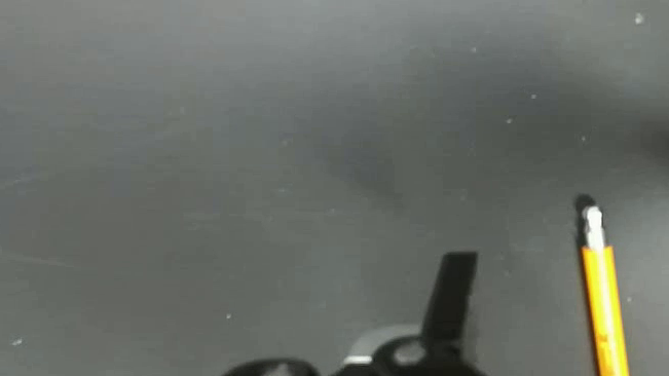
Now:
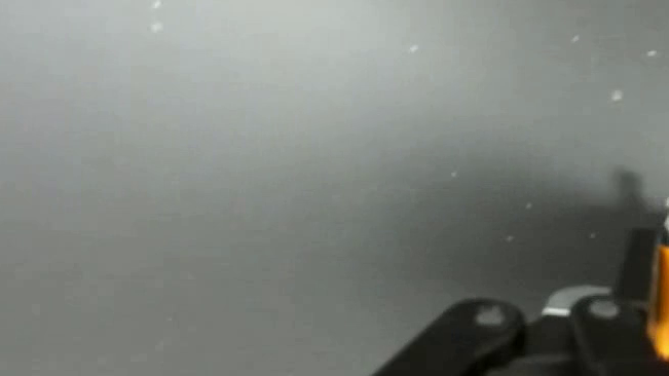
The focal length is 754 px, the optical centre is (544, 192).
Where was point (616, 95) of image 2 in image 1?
[640, 17]
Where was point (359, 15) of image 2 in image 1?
out of view
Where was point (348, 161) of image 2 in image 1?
[379, 13]
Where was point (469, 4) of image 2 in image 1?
out of view
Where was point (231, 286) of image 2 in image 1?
[244, 98]
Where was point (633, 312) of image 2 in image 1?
on the gripper
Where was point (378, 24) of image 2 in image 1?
out of view
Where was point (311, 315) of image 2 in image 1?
[312, 144]
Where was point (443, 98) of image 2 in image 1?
out of view
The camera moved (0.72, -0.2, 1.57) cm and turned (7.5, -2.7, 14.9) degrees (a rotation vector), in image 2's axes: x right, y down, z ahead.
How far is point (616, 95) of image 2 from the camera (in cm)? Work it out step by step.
Same point in image 1: (640, 17)
Lens distortion: small
Corrected for the turn = (640, 17) rotated by (-7.5, 2.7, -14.9) degrees = (638, 94)
Parallax in x = 638 - 616 = 22 px
Pixels from centre = 638 - 544 = 94 px
Depth = (focal length * move right - pixels from centre * move ahead) / parallax = (754 * 0.72 - 94 * 1.57) / 22 = (542.88 - 147.58) / 22 = 395.3 / 22 = 18.0 cm
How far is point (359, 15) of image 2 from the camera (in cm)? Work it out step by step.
Same point in image 1: out of view, so can't triangulate
Estimated depth ≈ 17.3 cm
